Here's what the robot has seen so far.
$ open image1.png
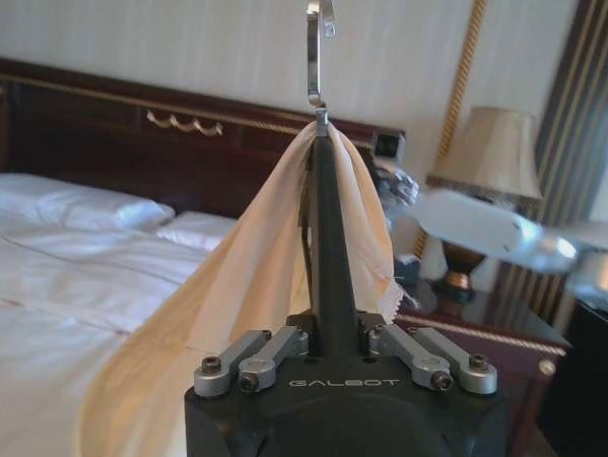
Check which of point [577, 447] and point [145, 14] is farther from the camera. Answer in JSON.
{"estimate": "point [145, 14]"}
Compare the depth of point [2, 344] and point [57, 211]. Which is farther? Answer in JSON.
{"estimate": "point [57, 211]"}
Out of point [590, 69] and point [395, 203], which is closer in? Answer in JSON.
{"estimate": "point [395, 203]"}
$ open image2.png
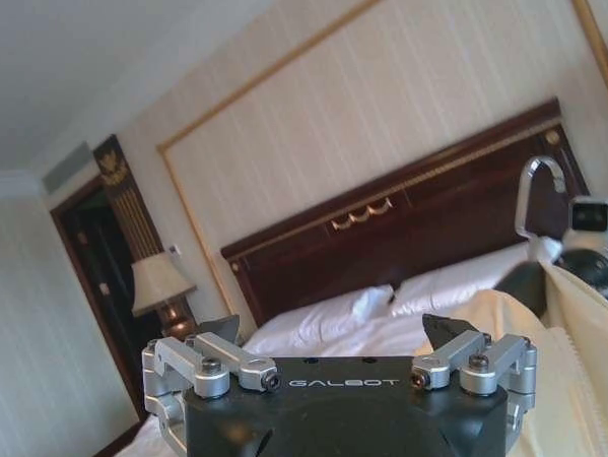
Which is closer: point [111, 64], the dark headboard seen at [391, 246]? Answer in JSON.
{"estimate": "dark headboard seen at [391, 246]"}
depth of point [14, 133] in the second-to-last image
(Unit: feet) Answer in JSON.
{"estimate_ft": 6.3}
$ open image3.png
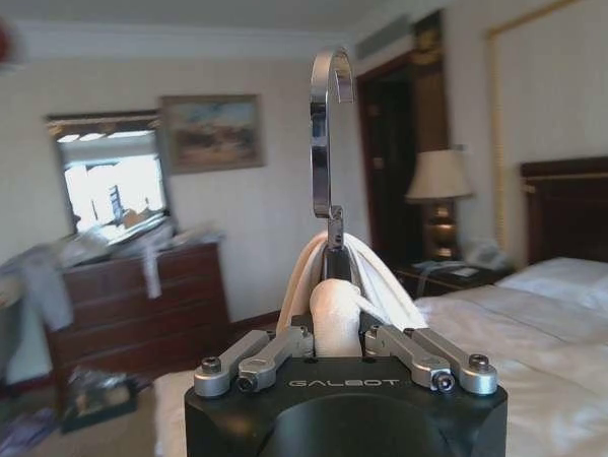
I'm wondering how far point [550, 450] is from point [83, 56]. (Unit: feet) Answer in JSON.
{"estimate_ft": 11.1}
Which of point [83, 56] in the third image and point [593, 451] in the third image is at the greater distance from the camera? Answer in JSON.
{"estimate": "point [83, 56] in the third image"}
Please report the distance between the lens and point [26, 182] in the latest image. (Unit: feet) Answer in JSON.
{"estimate_ft": 9.1}
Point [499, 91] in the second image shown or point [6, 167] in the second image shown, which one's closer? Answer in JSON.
{"estimate": "point [499, 91] in the second image shown"}
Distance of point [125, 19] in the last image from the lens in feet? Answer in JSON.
{"estimate_ft": 9.3}
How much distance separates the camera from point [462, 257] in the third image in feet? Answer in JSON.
{"estimate_ft": 8.6}
